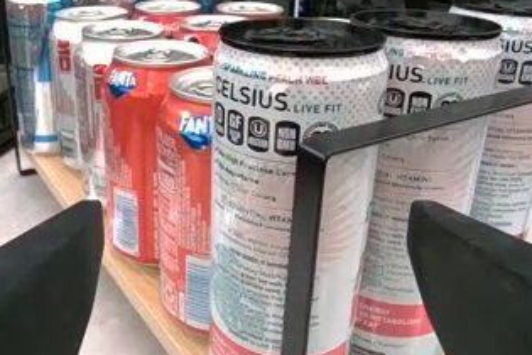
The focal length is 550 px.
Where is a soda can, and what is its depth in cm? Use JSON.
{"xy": [184, 124], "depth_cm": 22.9}
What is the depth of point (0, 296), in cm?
6.6
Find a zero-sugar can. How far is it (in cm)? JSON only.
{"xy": [147, 61], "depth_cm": 28.2}
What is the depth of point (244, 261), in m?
0.19
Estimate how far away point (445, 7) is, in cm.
54.1
